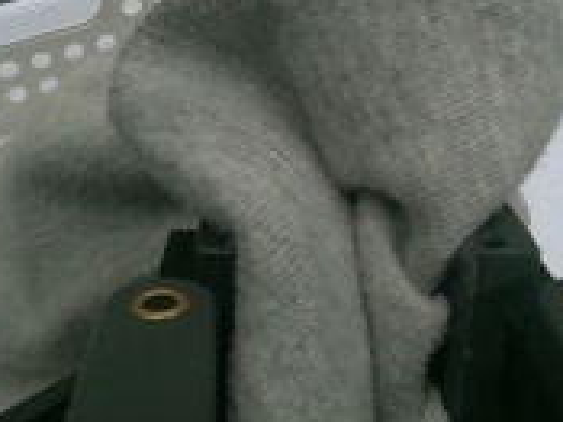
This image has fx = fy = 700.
### I need to know if point x=284, y=188 is closer than 5 centimeters to the camera.
Nope

### Less than 4 centimeters from the camera: is that where point x=413, y=56 is?
Nope

### So how far away from us is the grey cloth at pixel x=355, y=114 in this picture?
Approx. 8.2 centimeters

### If I'm looking through this camera, how far away is point x=526, y=98?
Approx. 8.1 centimeters

### Please identify which of point x=110, y=14 and point x=532, y=401 is nearest the camera.
Point x=532, y=401

